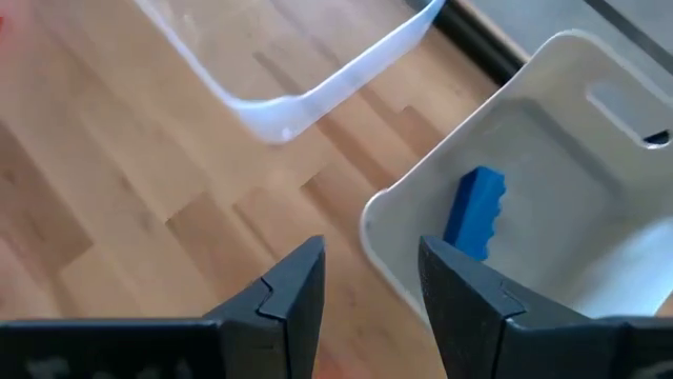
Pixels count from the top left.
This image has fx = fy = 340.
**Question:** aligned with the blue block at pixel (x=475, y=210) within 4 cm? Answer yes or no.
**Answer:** no

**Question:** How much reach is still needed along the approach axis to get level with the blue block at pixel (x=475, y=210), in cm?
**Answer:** Approximately 11.4 cm.

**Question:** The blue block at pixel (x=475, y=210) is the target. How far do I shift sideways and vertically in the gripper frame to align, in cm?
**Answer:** 7.8 cm right; 3.7 cm down.

